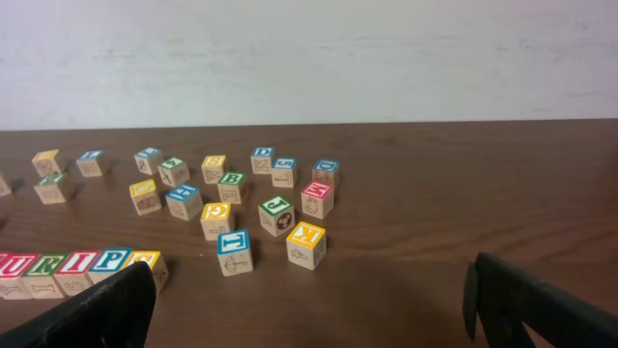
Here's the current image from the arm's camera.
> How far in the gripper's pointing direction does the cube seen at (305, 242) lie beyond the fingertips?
about 17.3 centimeters
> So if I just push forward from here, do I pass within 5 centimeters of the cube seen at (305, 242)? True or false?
false
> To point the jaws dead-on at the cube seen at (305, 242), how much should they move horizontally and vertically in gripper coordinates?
left: 0.1 centimeters and down: 11.4 centimeters
